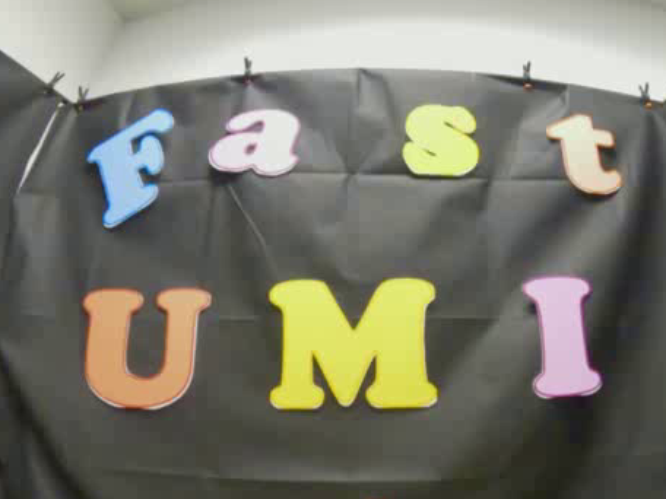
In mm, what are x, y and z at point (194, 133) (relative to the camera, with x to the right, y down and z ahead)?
(-384, -378, 1223)

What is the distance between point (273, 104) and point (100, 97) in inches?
23.83

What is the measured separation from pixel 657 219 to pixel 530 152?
39.5 centimetres

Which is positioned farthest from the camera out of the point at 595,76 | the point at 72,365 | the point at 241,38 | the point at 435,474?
the point at 241,38

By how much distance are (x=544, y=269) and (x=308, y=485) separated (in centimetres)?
76.5

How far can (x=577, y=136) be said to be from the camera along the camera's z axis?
45.78 inches

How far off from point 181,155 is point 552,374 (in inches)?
43.48

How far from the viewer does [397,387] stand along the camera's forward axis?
0.933 m

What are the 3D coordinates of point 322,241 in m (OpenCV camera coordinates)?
(-0.025, -0.022, 1.072)

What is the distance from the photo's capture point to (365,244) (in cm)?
106.6

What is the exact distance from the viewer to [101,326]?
1000mm

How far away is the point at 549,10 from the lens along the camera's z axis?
159.2 cm

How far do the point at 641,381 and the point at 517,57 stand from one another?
1.214 metres

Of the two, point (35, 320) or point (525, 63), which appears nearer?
point (35, 320)

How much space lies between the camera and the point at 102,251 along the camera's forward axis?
3.556 ft

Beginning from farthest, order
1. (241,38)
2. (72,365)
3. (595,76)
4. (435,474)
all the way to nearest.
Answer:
(241,38) > (595,76) > (72,365) > (435,474)

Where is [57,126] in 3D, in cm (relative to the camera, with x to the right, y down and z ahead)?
(-86.4, -49.0, 122.3)

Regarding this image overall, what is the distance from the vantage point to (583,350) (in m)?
0.917

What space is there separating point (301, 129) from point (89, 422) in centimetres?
96.5

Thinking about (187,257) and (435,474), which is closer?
(435,474)

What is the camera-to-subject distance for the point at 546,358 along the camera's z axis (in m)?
0.922

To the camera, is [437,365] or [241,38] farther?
[241,38]

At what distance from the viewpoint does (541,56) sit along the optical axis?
138.6 cm
